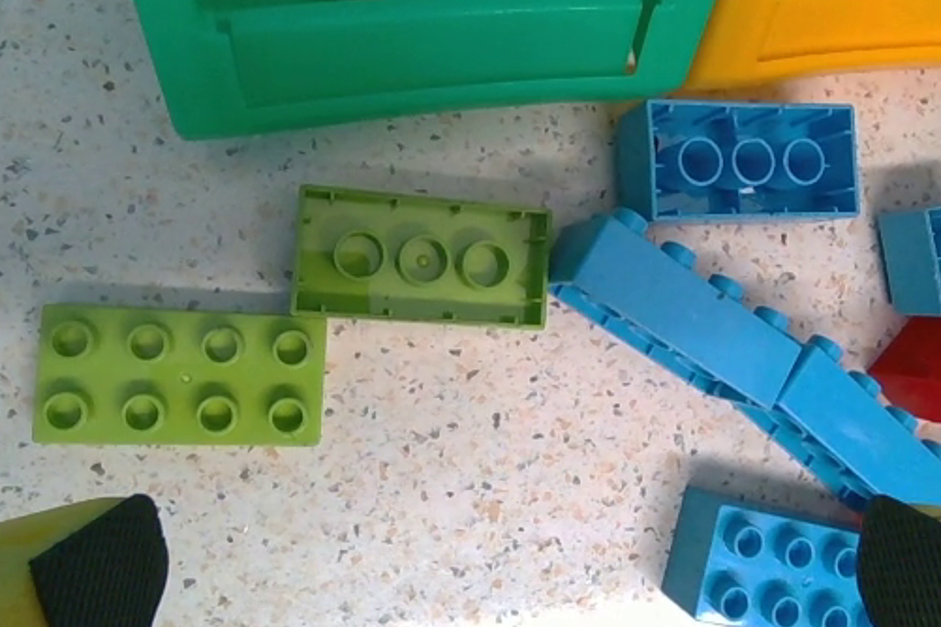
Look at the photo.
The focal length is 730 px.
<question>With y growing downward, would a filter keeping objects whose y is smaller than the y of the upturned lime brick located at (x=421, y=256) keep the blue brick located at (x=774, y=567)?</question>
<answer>No.</answer>
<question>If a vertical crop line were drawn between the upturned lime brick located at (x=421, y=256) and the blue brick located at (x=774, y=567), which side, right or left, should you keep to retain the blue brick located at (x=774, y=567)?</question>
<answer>Right.</answer>
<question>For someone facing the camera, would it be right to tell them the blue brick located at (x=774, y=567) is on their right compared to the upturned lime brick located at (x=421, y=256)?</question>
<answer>No.</answer>
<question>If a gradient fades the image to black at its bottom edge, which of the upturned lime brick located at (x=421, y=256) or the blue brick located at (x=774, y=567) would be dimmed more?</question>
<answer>The blue brick.</answer>
